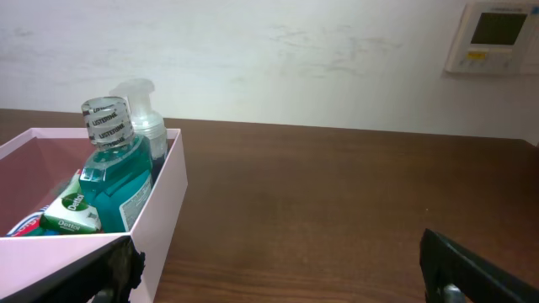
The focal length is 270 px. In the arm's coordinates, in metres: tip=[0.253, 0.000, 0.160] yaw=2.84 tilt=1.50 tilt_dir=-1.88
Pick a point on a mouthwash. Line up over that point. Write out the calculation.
Mouthwash: pixel (114, 182)
Spot straight below the gripper: below the image
Gap right in the image ≈ -0.121 m
Gap up in the image ≈ 0.112 m
Image right, in the arm's axes = (cos(yaw), sin(yaw)) = (cos(2.84), sin(2.84)) = (-0.955, 0.297)
Image up, in the arm's axes = (-sin(yaw), cos(yaw)) = (-0.297, -0.955)
Move = gap right × image right + gap up × image up = -0.121 × (-0.955, 0.297) + 0.112 × (-0.297, -0.955) = (0.082, -0.143) m
Goal = tip + move = (0.253, 0.000) + (0.082, -0.143) = (0.335, -0.143) m
Distance to move = √(0.082² + (-0.143)²) = 0.165 m
Already lined up (within 0.02 m)? 0.165 ≥ 0.02, so no
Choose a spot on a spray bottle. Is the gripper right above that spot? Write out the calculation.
Spray bottle: pixel (144, 118)
Spot straight below the gripper: below the image
Gap right in the image ≈ -0.132 m
Gap up in the image ≈ 0.210 m
Image right, in the arm's axes = (cos(yaw), sin(yaw)) = (cos(2.84), sin(2.84)) = (-0.955, 0.297)
Image up, in the arm's axes = (-sin(yaw), cos(yaw)) = (-0.297, -0.955)
Move = gap right × image right + gap up × image up = -0.132 × (-0.955, 0.297) + 0.210 × (-0.297, -0.955) = (0.064, -0.240) m
Goal = tip + move = (0.253, 0.000) + (0.064, -0.240) = (0.317, -0.240) m
Distance to move = √(0.064² + (-0.240)²) = 0.248 m
Lined up (within 0.02 m)? 0.248 ≥ 0.02, so no
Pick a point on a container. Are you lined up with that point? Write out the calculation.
Container: pixel (160, 209)
Spot straight below the gripper: below the image
Gap right in the image ≈ -0.103 m
Gap up in the image ≈ 0.146 m
Image right, in the arm's axes = (cos(yaw), sin(yaw)) = (cos(2.84), sin(2.84)) = (-0.955, 0.297)
Image up, in the arm's axes = (-sin(yaw), cos(yaw)) = (-0.297, -0.955)
Move = gap right × image right + gap up × image up = -0.103 × (-0.955, 0.297) + 0.146 × (-0.297, -0.955) = (0.055, -0.170) m
Goal = tip + move = (0.253, 0.000) + (0.055, -0.170) = (0.308, -0.170) m
Distance to move = √(0.055² + (-0.170)²) = 0.179 m
Lined up (within 0.02 m)? 0.179 ≥ 0.02, so no
